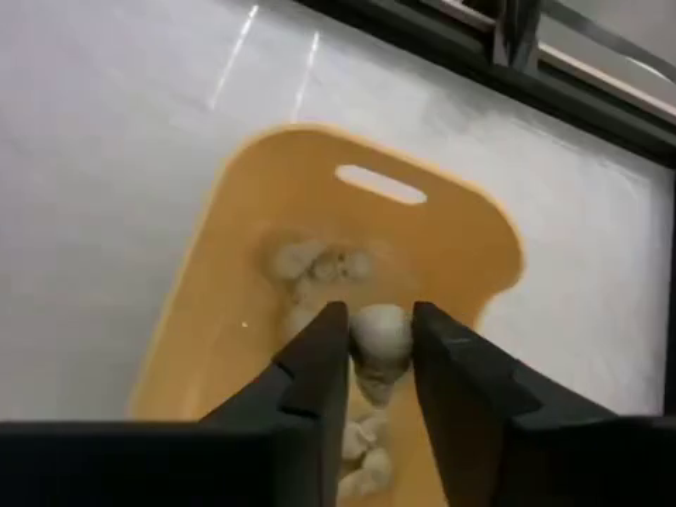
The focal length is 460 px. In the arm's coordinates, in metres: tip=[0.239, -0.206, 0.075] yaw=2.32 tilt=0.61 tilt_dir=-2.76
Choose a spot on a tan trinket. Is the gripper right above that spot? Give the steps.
Tan trinket: at (378, 342)
Spot straight below the gripper: (389, 329)
Offset right in the image ≈ -0.006 m
Offset up in the image ≈ -0.003 m
Image right, in the arm's axes = (cos(yaw), sin(yaw)) = (cos(2.32), sin(2.32)) = (-0.681, 0.732)
Image up, in the arm's axes = (-sin(yaw), cos(yaw)) = (-0.732, -0.681)
Move = offset right × image right + offset up × image up = -0.006 × (-0.681, 0.732) + (-0.003) × (-0.732, -0.681) = (0.006, -0.002) m
Goal = tip + move = (0.239, -0.206) + (0.006, -0.002) = (0.245, -0.208) m
Distance to move = √(0.006² + (-0.002)²) = 0.006 m
Lined up (within 0.02 m)? 0.006 < 0.02, so yes
